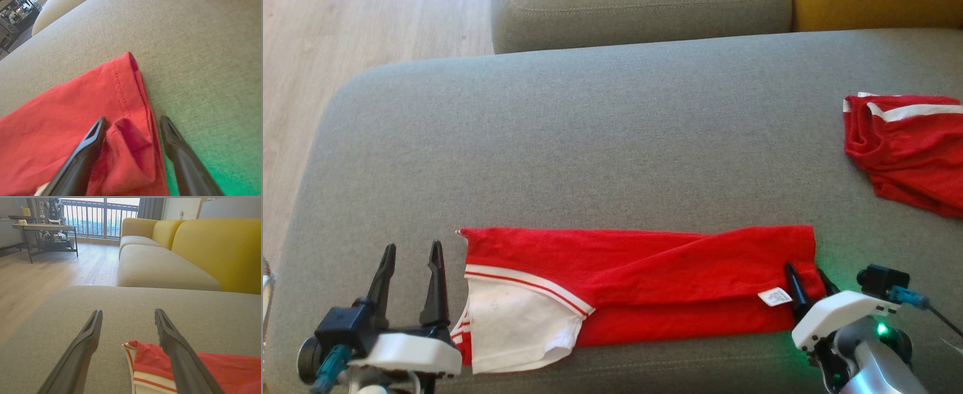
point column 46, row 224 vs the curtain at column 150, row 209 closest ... Point column 46, row 224
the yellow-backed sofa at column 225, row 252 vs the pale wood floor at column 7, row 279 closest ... The yellow-backed sofa
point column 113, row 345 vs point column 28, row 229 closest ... Point column 113, row 345
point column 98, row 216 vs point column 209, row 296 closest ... Point column 209, row 296
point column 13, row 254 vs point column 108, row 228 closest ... Point column 13, row 254
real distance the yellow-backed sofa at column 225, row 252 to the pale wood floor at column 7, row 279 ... 6.1 feet
